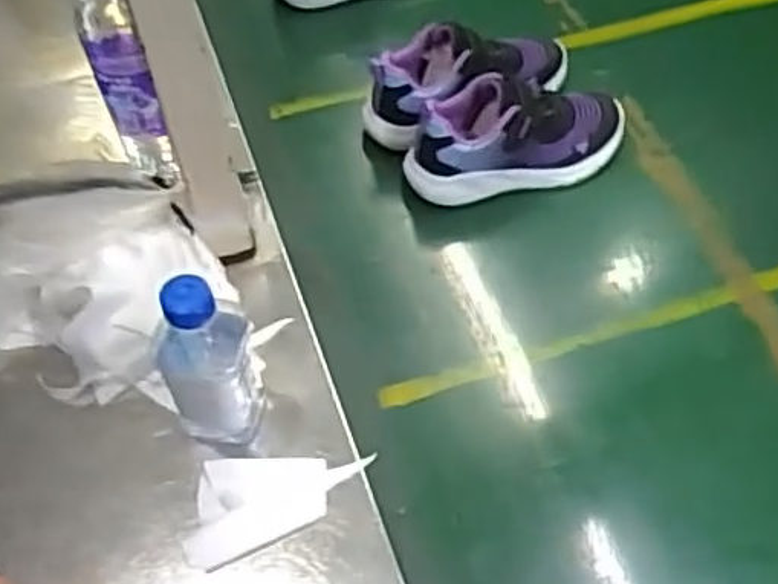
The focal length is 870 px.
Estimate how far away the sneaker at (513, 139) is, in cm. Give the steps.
Edge pixels: (402, 161), (625, 119)
Physical span across the view ~ 21.3 cm
Span in pixels = sqrt((625 - 402)**2 + (161 - 119)**2) = 227 px
Depth = focal length * physical span / span in pixels = 870 * 21.3 / 227 = 81.6 cm
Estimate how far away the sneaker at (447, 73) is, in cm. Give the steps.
Edge pixels: (363, 129), (565, 46)
Physical span across the view ~ 21.1 cm
Span in pixels = sqrt((565 - 363)**2 + (129 - 46)**2) = 218 px
Depth = focal length * physical span / span in pixels = 870 * 21.1 / 218 = 84.2 cm
